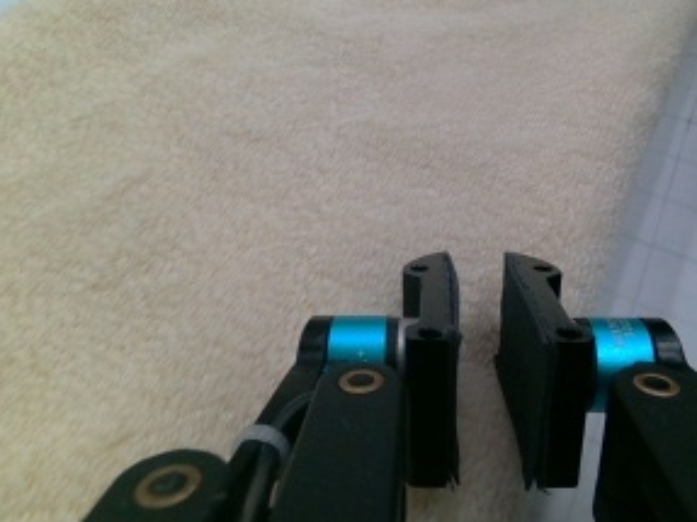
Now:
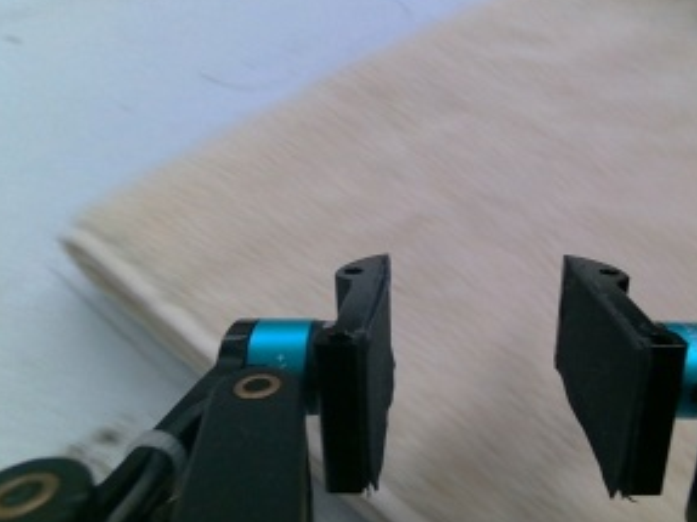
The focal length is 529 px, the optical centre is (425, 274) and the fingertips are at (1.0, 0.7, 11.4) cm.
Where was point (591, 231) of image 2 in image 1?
[374, 161]
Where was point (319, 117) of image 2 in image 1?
[7, 60]
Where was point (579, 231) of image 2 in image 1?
[359, 164]
